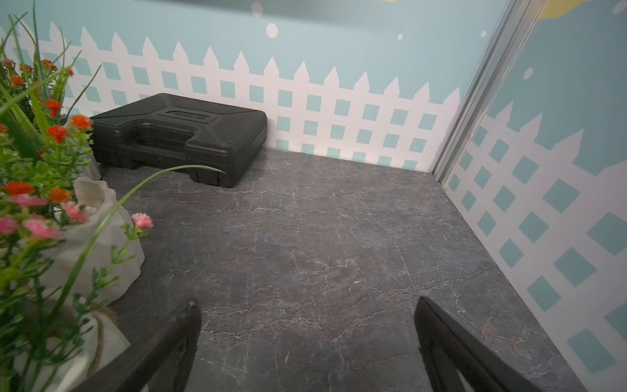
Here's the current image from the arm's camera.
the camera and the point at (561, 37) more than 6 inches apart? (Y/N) Y.
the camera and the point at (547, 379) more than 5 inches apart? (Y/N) Y.
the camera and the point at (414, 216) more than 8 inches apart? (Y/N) Y.
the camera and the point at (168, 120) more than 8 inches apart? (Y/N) Y.
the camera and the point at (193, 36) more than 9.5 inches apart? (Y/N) Y.
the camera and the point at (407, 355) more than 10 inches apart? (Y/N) N.
